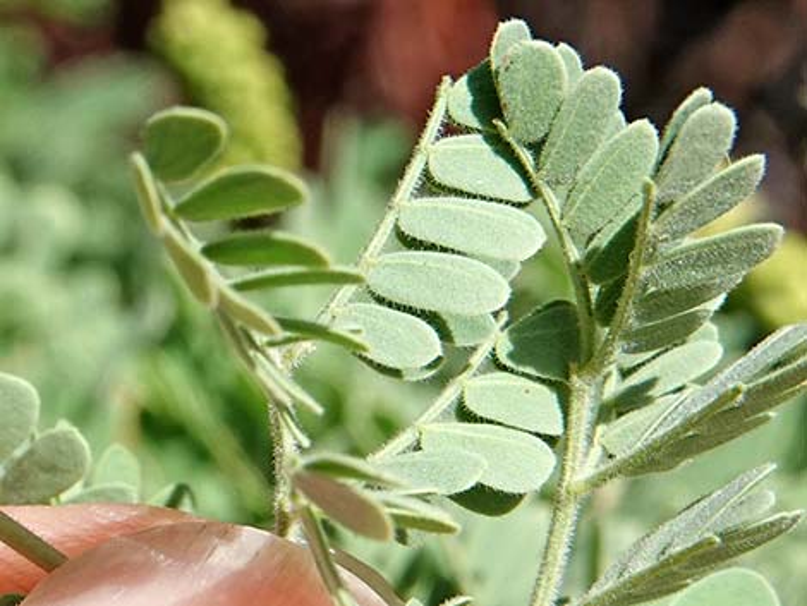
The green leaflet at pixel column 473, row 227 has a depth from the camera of 13 cm.
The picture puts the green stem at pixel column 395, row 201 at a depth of 13 cm.
